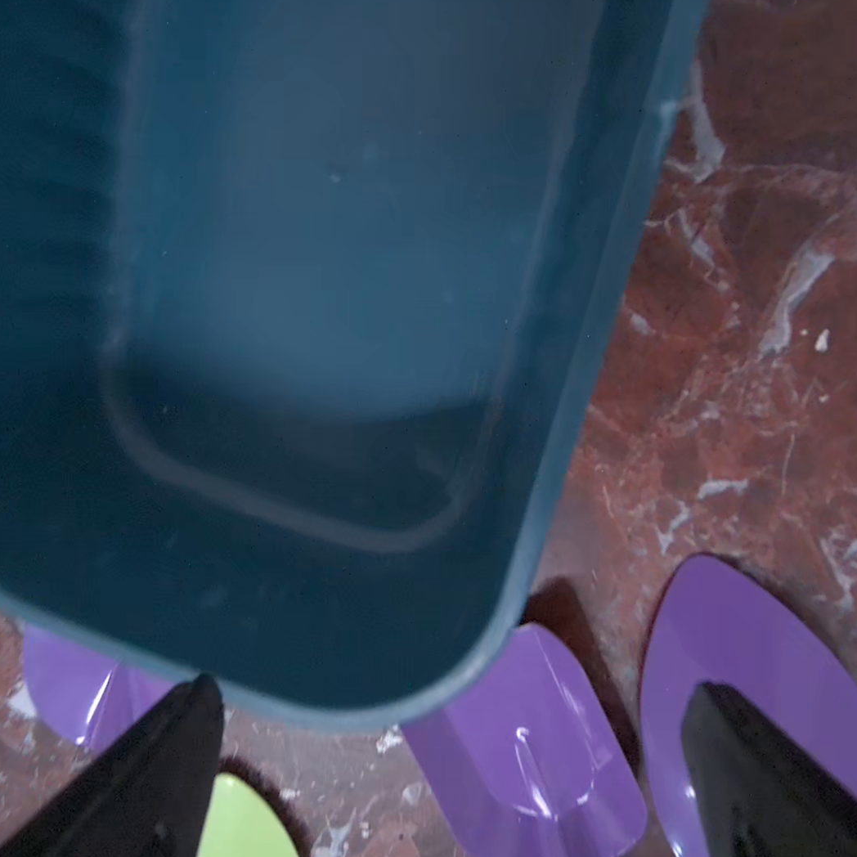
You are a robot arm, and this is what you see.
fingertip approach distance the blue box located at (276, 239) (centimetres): 11.5
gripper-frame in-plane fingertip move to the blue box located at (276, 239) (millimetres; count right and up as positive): -57, 50
